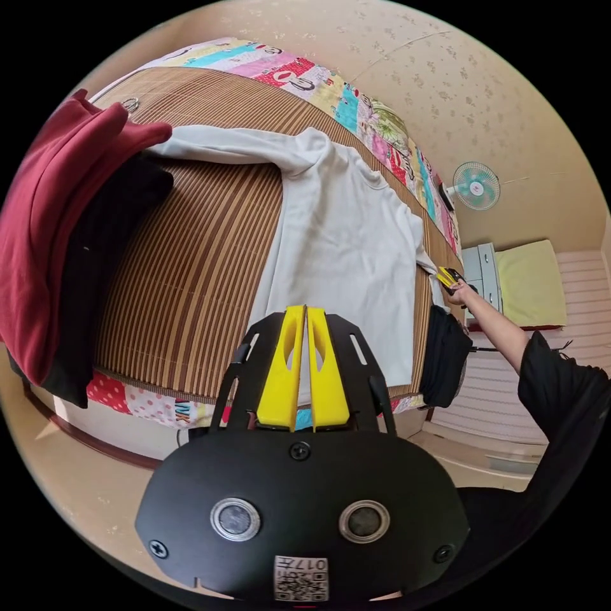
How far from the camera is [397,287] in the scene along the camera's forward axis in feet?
1.547

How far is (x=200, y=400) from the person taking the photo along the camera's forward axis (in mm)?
234

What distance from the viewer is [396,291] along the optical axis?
1.536ft

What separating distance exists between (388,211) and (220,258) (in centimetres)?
54.0

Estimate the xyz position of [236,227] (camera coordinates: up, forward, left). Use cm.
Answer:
(14.6, 27.6, 12.5)

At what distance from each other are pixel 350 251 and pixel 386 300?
16.0cm

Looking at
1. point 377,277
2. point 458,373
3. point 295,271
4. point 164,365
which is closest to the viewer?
point 164,365

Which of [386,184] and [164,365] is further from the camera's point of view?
[386,184]

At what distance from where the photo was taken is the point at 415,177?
75.3 cm

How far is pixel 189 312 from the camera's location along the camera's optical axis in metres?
0.238

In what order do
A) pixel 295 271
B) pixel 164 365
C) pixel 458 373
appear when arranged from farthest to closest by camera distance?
1. pixel 458 373
2. pixel 295 271
3. pixel 164 365

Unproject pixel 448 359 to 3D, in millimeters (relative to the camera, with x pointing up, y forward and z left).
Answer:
(-202, 619, -603)

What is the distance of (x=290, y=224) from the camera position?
1.022 ft

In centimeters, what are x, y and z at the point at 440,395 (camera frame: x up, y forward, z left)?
(-35.8, 60.0, -57.0)

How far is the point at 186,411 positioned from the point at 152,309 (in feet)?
0.552

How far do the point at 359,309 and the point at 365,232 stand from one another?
0.216 metres

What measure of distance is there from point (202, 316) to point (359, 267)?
0.354m

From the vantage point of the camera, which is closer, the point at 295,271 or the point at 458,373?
the point at 295,271

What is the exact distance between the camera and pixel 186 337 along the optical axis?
233 millimetres

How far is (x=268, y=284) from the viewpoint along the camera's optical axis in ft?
0.961

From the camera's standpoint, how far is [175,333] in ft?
0.738

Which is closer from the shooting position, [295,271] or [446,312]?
[295,271]

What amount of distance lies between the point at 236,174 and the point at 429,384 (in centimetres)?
90.6
